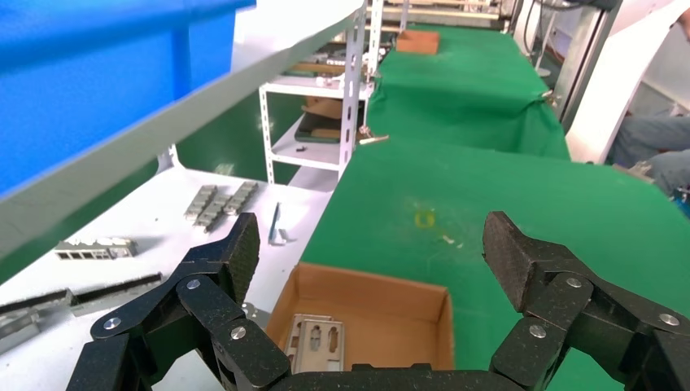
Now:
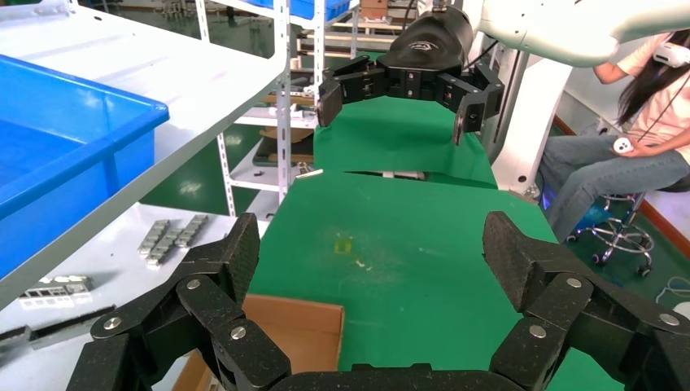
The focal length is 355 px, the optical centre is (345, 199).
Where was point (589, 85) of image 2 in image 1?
[664, 63]
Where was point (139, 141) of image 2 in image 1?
[221, 23]
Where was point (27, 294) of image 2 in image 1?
[68, 255]
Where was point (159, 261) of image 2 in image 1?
[207, 229]
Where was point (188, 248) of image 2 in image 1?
[238, 216]
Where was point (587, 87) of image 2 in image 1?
[660, 67]
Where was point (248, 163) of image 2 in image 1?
[290, 138]
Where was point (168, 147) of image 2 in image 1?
[245, 58]
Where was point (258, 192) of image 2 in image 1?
[299, 168]
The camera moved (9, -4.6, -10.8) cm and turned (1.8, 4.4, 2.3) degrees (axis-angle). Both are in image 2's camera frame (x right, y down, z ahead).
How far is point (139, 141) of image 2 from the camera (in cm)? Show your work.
Match in image 1: (221, 23)
Lens distortion: small
Corrected for the turn = (221, 23) rotated by (-1.8, -4.4, -2.3) degrees = (185, 37)
Disparity in y = 37 − 141 = -104 px
Pixels from centre = 37 − 199 = -162 px
Depth = (focal length × move down − pixels from centre × move ahead) / disparity = (355 × (-4.6) − (-162) × (-10.8)) / (-104) = (-1633 − 1749.6) / (-104) = -3382.6 / (-104) = 32.5 cm
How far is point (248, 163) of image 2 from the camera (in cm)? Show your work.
Match in image 1: (290, 138)
Lens distortion: small
Corrected for the turn = (290, 138) rotated by (-1.8, -4.4, -2.3) degrees = (260, 151)
Disparity in x = 260 − 248 = 12 px
Pixels from centre = 260 − 345 = -85 px
Depth = (focal length × move right − pixels from centre × move ahead) / disparity = (355 × 9 − (-85) × (-10.8)) / 12 = (3195 − 918) / 12 = 2277 / 12 = 189.8 cm
